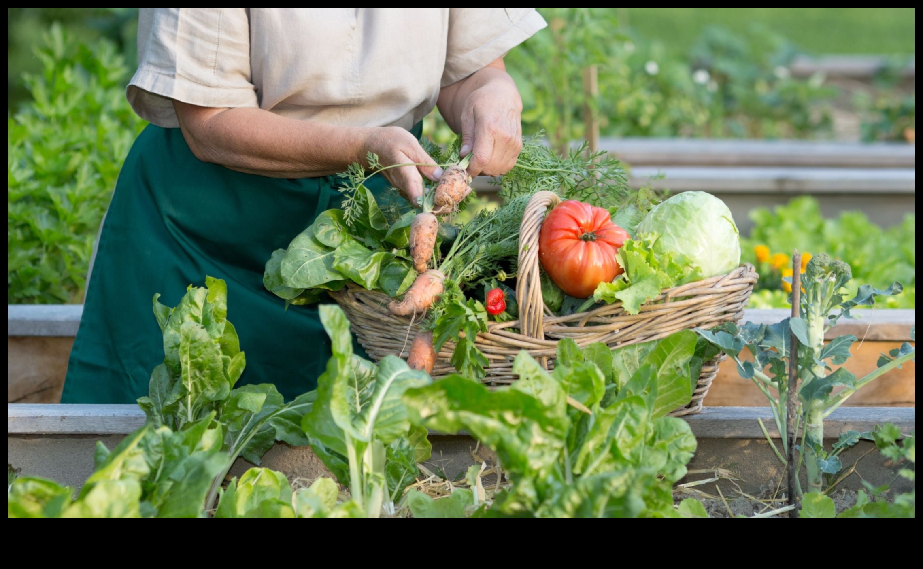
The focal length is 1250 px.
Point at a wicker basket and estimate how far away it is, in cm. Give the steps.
Position in the image: (552, 328)
Edge pixels: (353, 321), (744, 306)
Size in the image = sqrt((744 - 353)^2 + (321 - 306)^2) = 391 px
True size: about 45.9 cm
Distance from the camera = focal length * true size / size in the image = 1250 * 45.9 / 391 = 146.7 cm
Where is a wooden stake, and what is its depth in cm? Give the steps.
Position in the image: (793, 389)
Edge pixels: (791, 516), (796, 249)
Size in the image = sqrt((796 - 791)^2 + (516 - 249)^2) = 267 px
True size: about 31.1 cm
Distance from the camera = focal length * true size / size in the image = 1250 * 31.1 / 267 = 145.6 cm
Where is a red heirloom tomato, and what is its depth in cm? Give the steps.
Position in the image: (579, 247)
Edge pixels: (574, 200), (585, 297)
Size in the image = sqrt((585 - 574)^2 + (297 - 200)^2) = 98 px
True size: about 11.3 cm
Distance from the camera = focal length * true size / size in the image = 1250 * 11.3 / 98 = 144.1 cm
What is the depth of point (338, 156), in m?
1.581
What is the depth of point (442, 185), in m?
1.480
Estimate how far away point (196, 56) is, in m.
1.571
